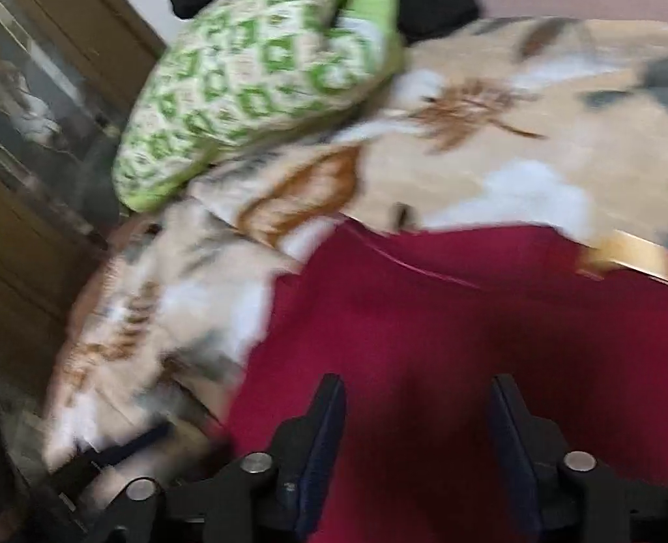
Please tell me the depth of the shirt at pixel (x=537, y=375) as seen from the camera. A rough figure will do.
It's 14 cm away.
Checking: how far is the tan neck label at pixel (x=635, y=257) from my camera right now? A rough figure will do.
14 cm.
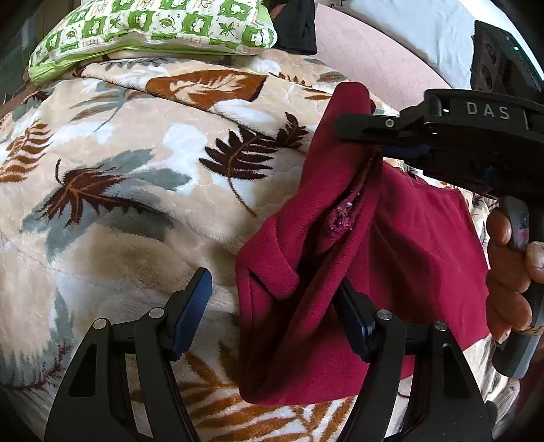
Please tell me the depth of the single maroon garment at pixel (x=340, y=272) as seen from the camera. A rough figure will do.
It's 9 cm away.
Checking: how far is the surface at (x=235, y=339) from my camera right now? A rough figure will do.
11 cm.
